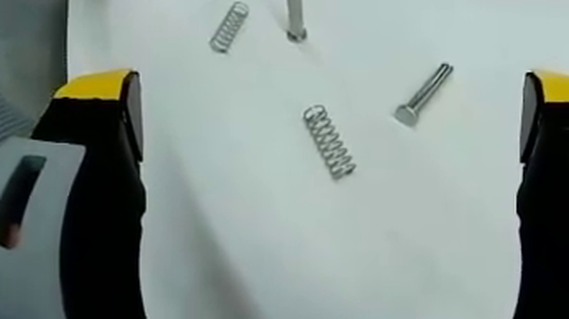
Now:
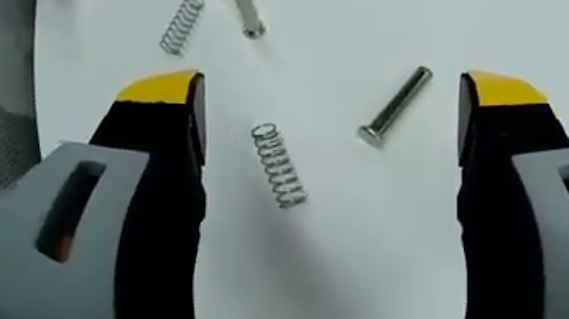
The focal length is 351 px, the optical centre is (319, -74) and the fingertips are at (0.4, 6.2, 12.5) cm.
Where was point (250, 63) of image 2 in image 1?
[296, 61]
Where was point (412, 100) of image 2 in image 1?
[437, 90]
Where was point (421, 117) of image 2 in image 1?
[445, 103]
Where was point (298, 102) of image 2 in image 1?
[341, 91]
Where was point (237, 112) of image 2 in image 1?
[287, 99]
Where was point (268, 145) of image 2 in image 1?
[319, 124]
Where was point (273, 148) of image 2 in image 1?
[323, 127]
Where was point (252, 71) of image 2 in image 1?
[297, 67]
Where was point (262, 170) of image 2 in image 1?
[313, 146]
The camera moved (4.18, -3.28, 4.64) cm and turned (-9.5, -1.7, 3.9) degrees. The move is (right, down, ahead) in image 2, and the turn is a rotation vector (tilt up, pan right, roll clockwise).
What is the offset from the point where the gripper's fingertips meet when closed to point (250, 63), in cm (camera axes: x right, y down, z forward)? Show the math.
In image 1: (296, 61)
Lens distortion: small
Without the rotation = (296, 61) rotated by (9.5, 1.7, -3.9) degrees = (314, -2)
Parallax in y = -2 − 63 = -65 px
Pixels from centre = -2 − (-74) = 72 px
Depth = (focal length × move down − pixels from centre × move ahead) ÷ parallax = (351 × (-3.28) − 72 × 4.64) ÷ (-65) = (-1151.28 − 334.08) ÷ (-65) = -1485.36 ÷ (-65) = 22.9 cm
Right of the camera ≈ -4.8 cm
Down from the camera ≈ 9.5 cm
From the fingertips = (right, down, depth) − fingertips = (-4.8, 9.5, 22.9) − (0.4, 6.2, 12.5) = (-5.2, 3.3, 10.4) cm
Would the fingertips close on that exact spot? no
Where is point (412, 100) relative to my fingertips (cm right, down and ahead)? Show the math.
In image 1: (437, 90)
Lens distortion: significant, but it mostly cancels in the depth
Without the rotation = (437, 90) rotated by (9.5, 1.7, -3.9) degrees = (450, 17)
Parallax in y = 17 − 100 = -83 px
Pixels from centre = 17 − (-74) = 91 px
Depth = (focal length × move down − pixels from centre × move ahead) ÷ parallax = (351 × (-3.28) − 91 × 4.64) ÷ (-83) = (-1151.28 − 422.24) ÷ (-83) = -1573.52 ÷ (-83) = 19.0 cm
Right of the camera ≈ 5.6 cm
Down from the camera ≈ 10.7 cm
From the fingertips = (right, down, depth) − fingertips = (5.6, 10.7, 19.0) − (0.4, 6.2, 12.5) = (5.2, 4.5, 6.5) cm
Would the fingertips close on that exact spot? no
